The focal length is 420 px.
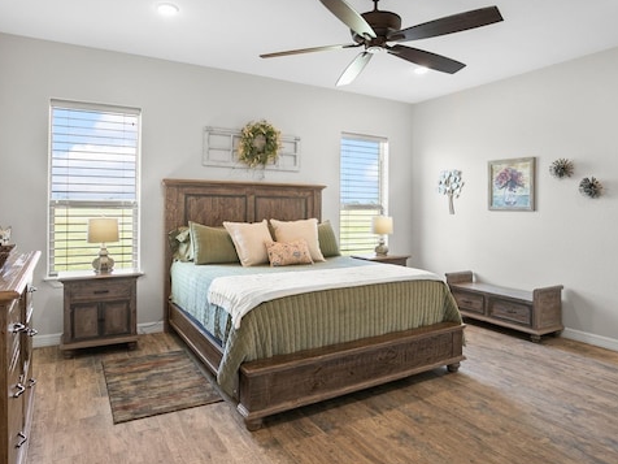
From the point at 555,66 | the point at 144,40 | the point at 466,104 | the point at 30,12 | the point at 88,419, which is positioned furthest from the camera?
the point at 466,104

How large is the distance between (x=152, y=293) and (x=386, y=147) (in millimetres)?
3663

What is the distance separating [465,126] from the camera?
540 cm

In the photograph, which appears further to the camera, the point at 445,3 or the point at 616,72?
the point at 616,72

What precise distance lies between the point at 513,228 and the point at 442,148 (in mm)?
1415

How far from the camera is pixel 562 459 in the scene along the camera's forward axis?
2332mm

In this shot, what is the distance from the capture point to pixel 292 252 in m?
3.90

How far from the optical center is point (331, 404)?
2.81 meters

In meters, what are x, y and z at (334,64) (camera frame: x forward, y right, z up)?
(4.36, 0.26, 1.76)

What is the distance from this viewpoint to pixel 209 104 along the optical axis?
4419 millimetres

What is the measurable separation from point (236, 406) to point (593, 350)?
11.2 ft

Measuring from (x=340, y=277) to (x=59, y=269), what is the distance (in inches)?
104

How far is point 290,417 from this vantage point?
8.60 feet

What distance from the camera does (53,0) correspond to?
2.87m

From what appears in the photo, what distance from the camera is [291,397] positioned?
101 inches

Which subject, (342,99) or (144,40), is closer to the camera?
(144,40)

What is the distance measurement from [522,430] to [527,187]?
2919mm

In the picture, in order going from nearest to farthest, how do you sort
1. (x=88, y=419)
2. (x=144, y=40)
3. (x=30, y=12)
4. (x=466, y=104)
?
(x=88, y=419) < (x=30, y=12) < (x=144, y=40) < (x=466, y=104)

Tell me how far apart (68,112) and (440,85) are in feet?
13.7

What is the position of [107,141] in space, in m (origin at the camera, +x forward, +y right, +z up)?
(3.90, -1.97, 0.88)

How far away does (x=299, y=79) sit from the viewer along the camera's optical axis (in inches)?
193

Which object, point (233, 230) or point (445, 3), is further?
point (233, 230)

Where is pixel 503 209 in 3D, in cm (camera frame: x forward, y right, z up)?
(502, 221, 26)
